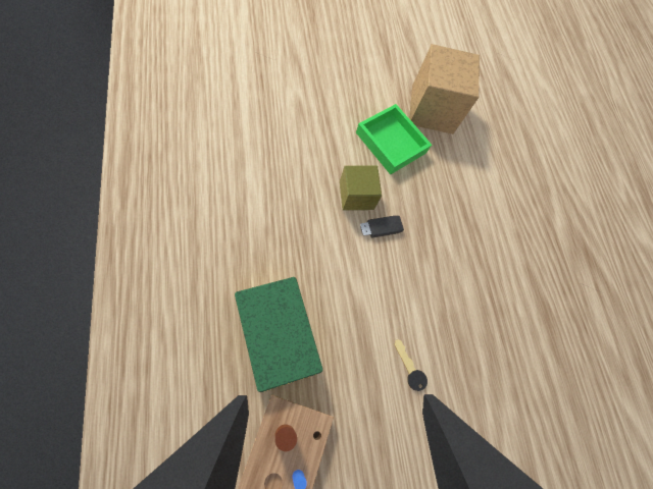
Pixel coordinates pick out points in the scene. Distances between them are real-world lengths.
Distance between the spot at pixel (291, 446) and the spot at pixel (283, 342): 0.081 meters
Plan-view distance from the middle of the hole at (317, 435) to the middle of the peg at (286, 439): 0.028 meters
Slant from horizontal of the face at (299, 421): 0°
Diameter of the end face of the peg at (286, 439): 0.017 meters
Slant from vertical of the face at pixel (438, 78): 90°
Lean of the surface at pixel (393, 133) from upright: 90°
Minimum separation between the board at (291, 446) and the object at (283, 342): 0.004 meters
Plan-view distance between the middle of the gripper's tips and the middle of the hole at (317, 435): 0.035 meters
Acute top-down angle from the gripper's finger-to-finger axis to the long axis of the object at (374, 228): 13°
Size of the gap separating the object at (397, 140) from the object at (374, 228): 0.055 meters
